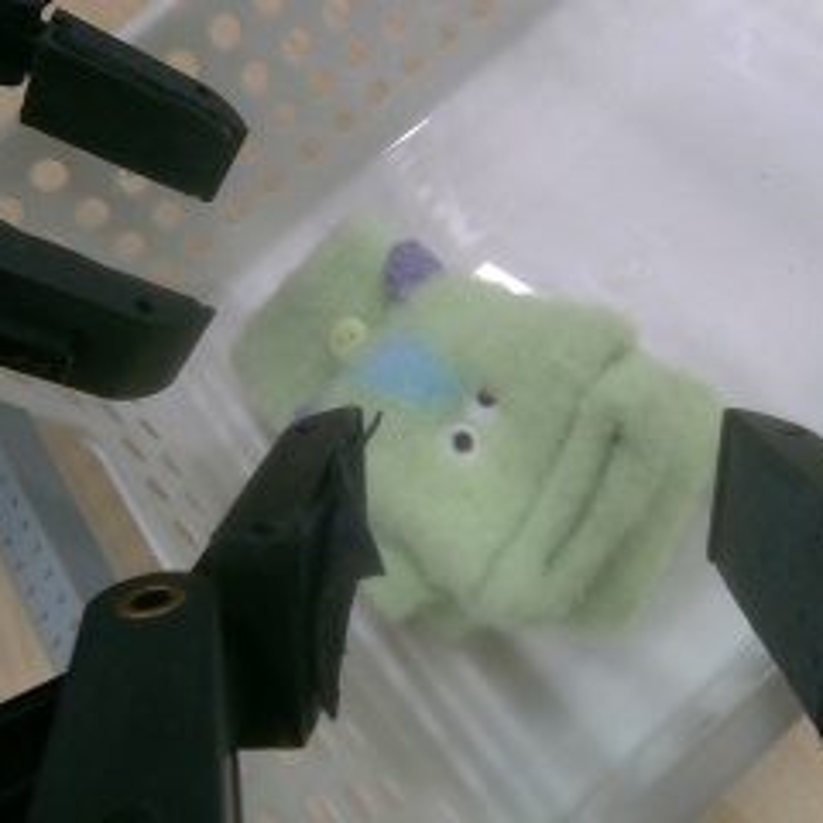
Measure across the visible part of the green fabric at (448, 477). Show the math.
Real size ≈ 7.9 cm
Endpoints: (398, 618), (514, 296)
Size in the image = √((514 − 398)² + (618 − 296)²) = 342 px
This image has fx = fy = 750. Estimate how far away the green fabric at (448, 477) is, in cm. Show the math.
Depth = focal length × real size / size in the image = 750 × 7.9 / 342 = 17.3 cm
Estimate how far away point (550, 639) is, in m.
0.19
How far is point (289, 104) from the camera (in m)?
0.23
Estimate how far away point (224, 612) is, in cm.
7.0
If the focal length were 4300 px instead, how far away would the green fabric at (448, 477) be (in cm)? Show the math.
Depth = focal length × real size / size in the image = 4300 × 7.9 / 342 = 99.3 cm
